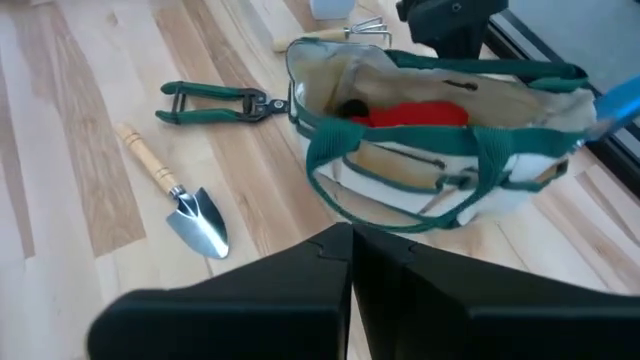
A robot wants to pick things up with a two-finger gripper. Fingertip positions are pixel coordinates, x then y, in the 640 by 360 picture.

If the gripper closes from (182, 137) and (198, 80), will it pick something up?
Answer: Yes

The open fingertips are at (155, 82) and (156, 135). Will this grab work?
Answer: No

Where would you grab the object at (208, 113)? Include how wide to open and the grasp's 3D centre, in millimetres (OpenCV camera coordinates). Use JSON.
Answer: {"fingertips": [[223, 130], [227, 84]], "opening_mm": 67, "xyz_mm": [-108, -87, 372]}

